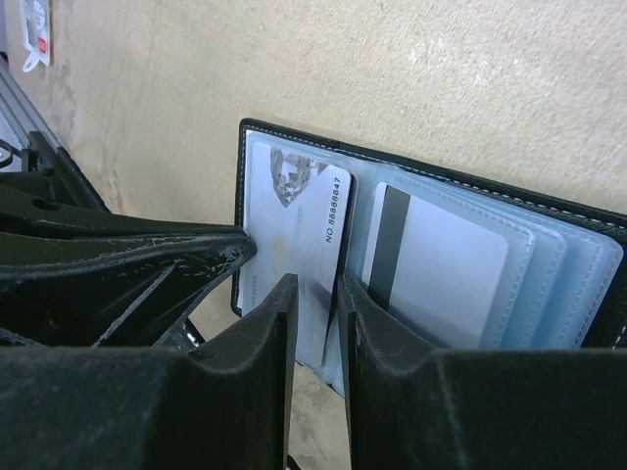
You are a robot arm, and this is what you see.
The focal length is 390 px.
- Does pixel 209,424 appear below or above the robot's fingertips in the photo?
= below
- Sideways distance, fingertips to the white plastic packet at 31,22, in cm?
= 27.8 left
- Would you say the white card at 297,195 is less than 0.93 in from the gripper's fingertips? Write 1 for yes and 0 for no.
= 0
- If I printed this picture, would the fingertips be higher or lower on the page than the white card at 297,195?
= lower
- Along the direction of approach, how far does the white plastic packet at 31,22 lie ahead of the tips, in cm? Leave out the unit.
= 31.5
